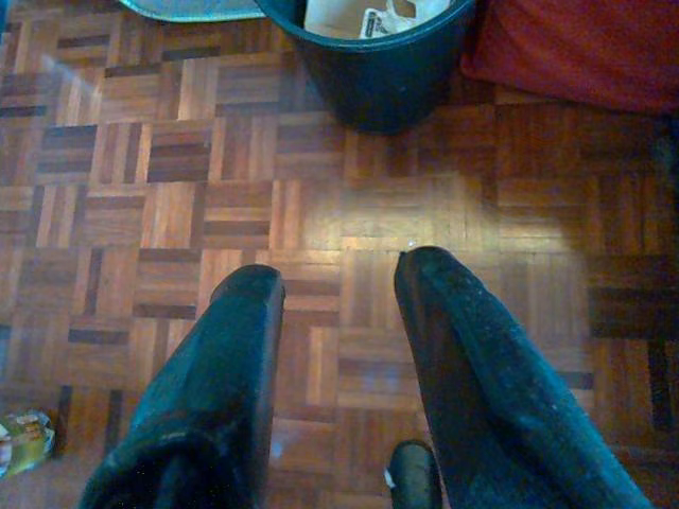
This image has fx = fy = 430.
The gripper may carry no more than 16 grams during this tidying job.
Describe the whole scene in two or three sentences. The camera looks down at a wooden parquet floor, with two dark gripper fingers reaching in from the bottom. A dark bin with some pale items inside stands at the top, next to something red on the right. A small shiny packet lies at the left edge.
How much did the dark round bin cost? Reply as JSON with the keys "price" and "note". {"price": null, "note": "The photo can't show what it cost."}
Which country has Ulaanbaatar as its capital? Mongolia
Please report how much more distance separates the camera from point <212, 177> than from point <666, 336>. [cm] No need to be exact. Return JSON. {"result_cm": 17}
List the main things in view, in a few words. Gripper fingers, parquet floor, bin, red item, small packet
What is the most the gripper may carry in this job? 16 grams
